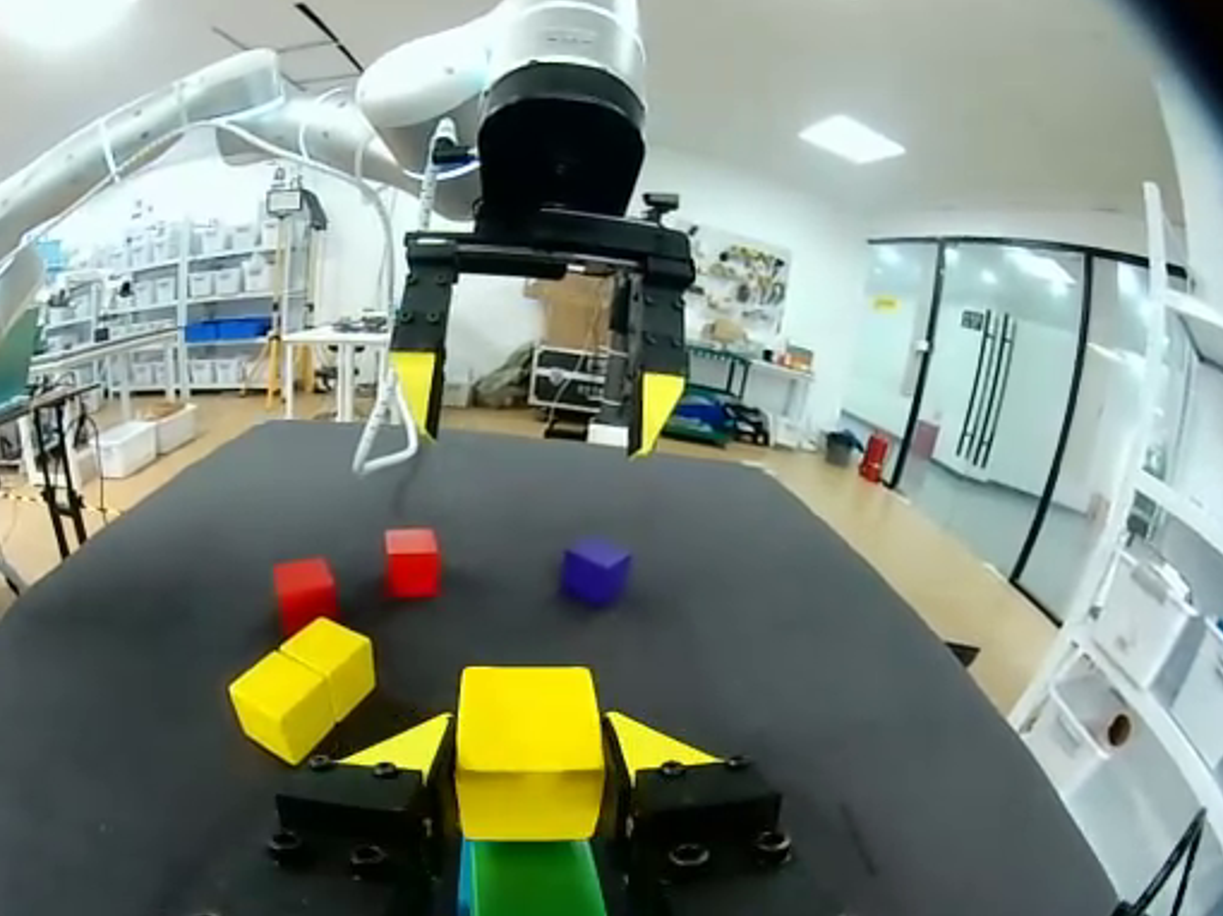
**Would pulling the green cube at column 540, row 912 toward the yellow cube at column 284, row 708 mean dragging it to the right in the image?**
no

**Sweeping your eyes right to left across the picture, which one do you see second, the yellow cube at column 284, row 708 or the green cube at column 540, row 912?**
the yellow cube

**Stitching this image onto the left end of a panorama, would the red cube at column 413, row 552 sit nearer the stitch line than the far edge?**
no

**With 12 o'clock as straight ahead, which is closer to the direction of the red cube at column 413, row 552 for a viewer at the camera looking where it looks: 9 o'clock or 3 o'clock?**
9 o'clock

